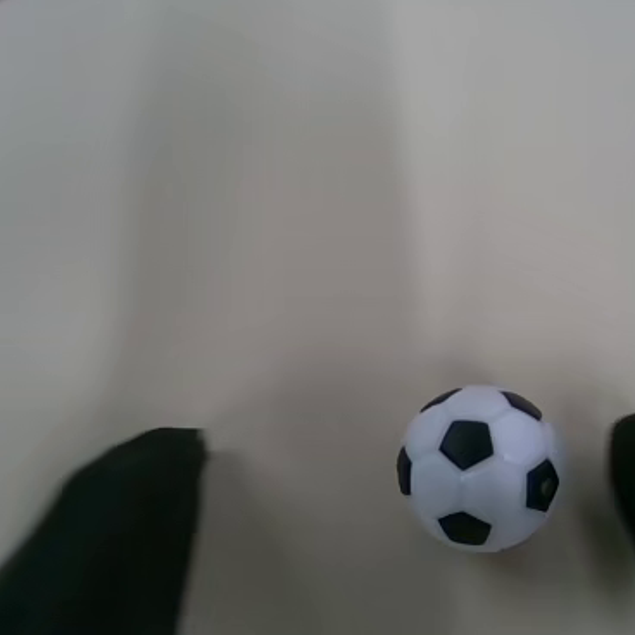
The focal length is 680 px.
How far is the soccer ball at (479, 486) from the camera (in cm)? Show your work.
True size ≈ 2.3 cm
Opposite edges: (479, 387), (479, 551)
Size in pixels = 551 - 387 = 164 px
Distance from the camera = focal length * true size / size in pixels = 680 * 2.3 / 164 = 9.5 cm
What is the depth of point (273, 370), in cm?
11.7
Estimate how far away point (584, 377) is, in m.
0.12
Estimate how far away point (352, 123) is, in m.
0.14
